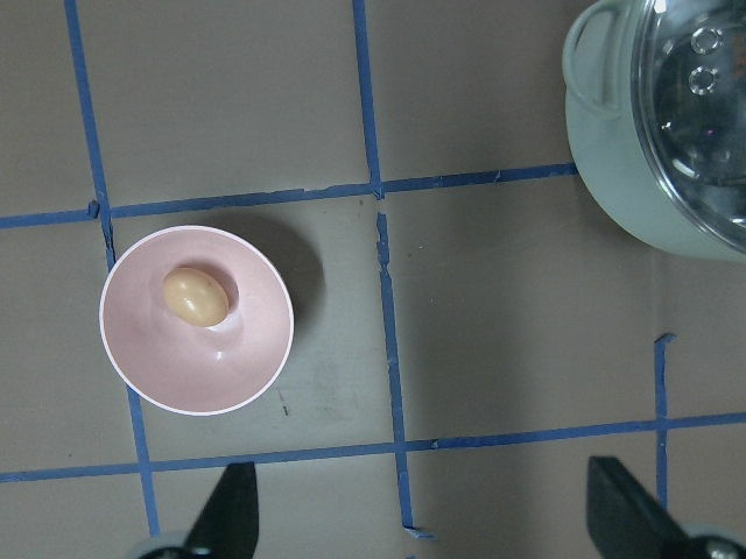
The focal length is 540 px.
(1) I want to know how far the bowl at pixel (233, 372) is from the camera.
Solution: The distance from the camera to the bowl at pixel (233, 372) is 46.7 centimetres.
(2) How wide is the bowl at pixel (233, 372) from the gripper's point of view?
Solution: The real-world width of the bowl at pixel (233, 372) is close to 14.8 centimetres.
